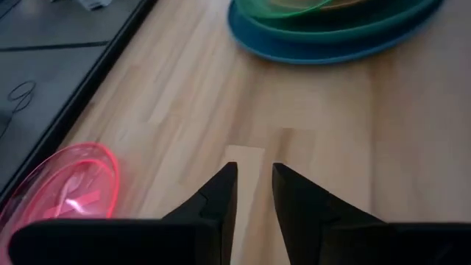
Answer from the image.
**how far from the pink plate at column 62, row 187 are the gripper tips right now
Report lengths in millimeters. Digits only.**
289

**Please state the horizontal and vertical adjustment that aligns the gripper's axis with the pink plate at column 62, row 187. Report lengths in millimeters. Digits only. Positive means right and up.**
-223, -103

